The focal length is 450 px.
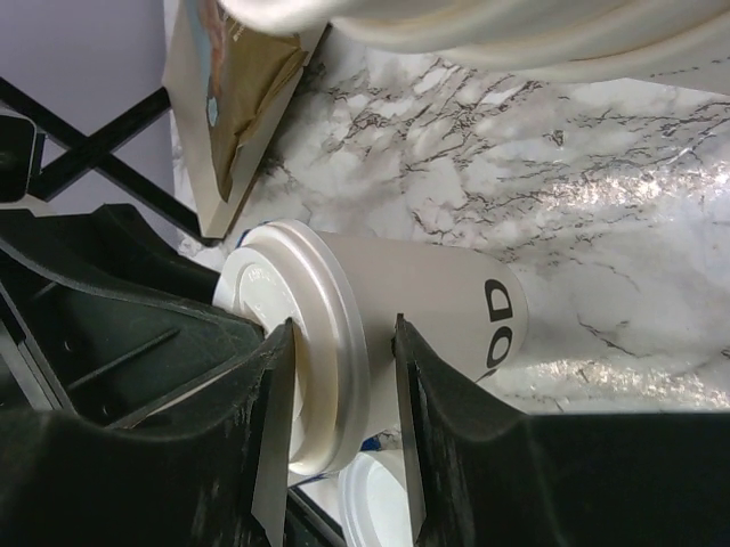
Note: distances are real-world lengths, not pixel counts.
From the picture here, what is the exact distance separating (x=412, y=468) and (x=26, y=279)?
17.1 cm

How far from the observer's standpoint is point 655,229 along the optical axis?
6.32 inches

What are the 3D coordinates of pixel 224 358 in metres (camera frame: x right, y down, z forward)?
(-0.057, 0.032, 0.176)

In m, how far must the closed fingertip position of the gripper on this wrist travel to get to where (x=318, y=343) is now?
0.014

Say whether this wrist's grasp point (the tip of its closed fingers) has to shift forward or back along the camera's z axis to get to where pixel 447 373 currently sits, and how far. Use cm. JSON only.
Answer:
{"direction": "back", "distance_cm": 5.0}

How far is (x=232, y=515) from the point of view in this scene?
71 millimetres

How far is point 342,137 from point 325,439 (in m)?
0.226

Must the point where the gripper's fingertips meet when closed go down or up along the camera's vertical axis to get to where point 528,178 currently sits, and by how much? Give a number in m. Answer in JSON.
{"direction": "up", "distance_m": 0.063}

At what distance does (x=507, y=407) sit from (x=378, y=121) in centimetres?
23.5

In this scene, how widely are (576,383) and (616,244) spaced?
0.061 metres

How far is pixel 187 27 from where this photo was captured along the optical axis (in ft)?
1.516

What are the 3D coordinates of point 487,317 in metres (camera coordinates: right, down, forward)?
(0.049, 0.017, 0.184)

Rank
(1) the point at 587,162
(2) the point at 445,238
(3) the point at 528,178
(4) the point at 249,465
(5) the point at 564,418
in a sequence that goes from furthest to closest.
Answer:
(2) the point at 445,238, (3) the point at 528,178, (1) the point at 587,162, (4) the point at 249,465, (5) the point at 564,418

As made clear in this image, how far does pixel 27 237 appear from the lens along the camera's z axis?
0.582ft

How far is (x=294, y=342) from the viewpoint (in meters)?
0.137

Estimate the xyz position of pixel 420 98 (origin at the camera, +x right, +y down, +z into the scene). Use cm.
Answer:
(2.9, -9.9, 24.9)

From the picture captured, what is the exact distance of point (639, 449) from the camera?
3.2cm

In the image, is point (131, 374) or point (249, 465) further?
point (131, 374)

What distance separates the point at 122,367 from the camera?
18.3cm

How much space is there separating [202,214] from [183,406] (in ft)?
1.423

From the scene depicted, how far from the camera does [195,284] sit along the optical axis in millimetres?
214

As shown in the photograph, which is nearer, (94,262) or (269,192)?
(94,262)

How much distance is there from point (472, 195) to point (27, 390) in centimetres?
21.8

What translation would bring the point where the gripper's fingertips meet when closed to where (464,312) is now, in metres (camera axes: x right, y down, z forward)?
(0.044, -0.005, 0.027)

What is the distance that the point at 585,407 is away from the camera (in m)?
0.188

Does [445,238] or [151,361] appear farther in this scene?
[445,238]

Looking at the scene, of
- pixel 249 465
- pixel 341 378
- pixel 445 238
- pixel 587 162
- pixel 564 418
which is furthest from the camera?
pixel 445 238
